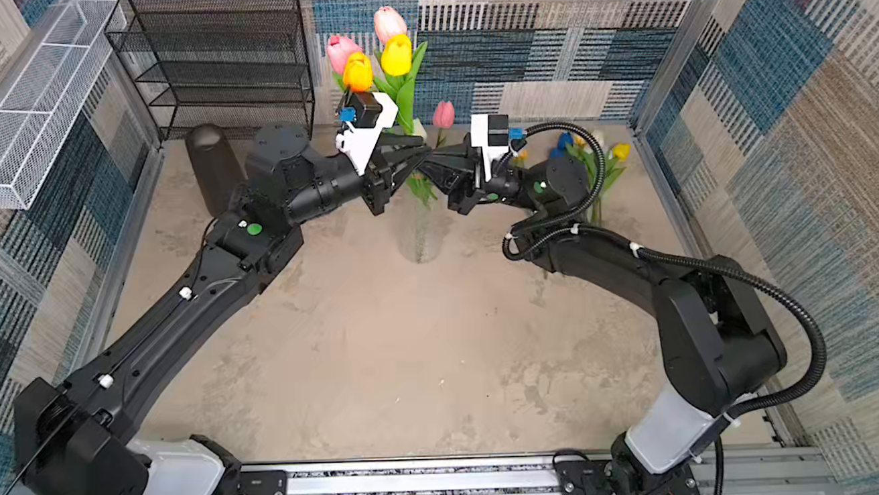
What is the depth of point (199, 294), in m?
0.482
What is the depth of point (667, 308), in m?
0.488
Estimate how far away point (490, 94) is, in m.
1.228
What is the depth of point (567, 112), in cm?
127.6
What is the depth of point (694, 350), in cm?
48.0
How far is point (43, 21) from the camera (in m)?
0.865
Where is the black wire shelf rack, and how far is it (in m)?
(234, 61), 1.130 m
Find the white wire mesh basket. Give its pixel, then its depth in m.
(3, 163), 0.713 m
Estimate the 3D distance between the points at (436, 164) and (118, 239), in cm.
77.1
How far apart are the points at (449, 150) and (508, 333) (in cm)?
40.4
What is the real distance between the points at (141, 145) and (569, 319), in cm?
102.5
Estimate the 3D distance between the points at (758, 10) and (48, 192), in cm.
127.9
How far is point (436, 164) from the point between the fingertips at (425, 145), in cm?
4.6
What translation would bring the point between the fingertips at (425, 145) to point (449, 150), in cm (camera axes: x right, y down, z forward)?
3.7, 0.4, 3.8
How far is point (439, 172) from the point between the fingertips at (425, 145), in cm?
8.4
